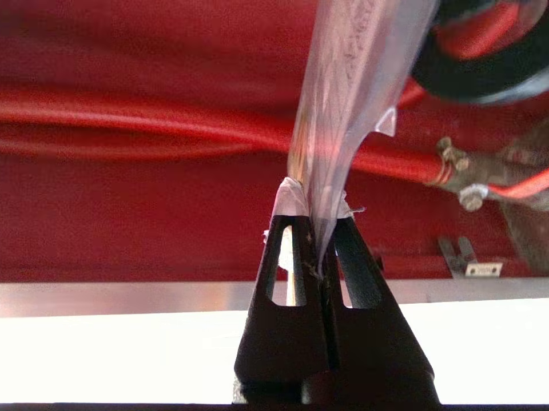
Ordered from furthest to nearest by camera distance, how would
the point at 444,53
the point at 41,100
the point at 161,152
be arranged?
the point at 161,152
the point at 41,100
the point at 444,53

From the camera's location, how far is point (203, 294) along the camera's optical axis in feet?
0.821

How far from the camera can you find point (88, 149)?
0.278 m

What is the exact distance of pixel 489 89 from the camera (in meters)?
0.135

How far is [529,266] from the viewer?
37.7 centimetres

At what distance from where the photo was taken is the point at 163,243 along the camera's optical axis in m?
0.269

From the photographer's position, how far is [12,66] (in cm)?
25.9

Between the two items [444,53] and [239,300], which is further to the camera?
[239,300]

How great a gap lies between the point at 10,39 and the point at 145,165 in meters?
0.118

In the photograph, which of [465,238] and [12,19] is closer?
[12,19]

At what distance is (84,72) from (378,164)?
0.755 ft

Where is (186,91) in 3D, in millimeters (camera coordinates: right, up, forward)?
(-72, 92, 301)

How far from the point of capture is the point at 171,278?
0.853 ft

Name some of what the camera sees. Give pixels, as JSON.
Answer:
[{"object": "laminated sheet", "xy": [350, 85]}]

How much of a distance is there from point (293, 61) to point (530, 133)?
0.957ft

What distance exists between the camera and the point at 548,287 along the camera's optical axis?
34.9 centimetres

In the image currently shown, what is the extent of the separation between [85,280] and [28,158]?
0.098 m

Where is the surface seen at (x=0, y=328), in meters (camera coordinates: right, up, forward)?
(-0.157, -0.070, 0.211)
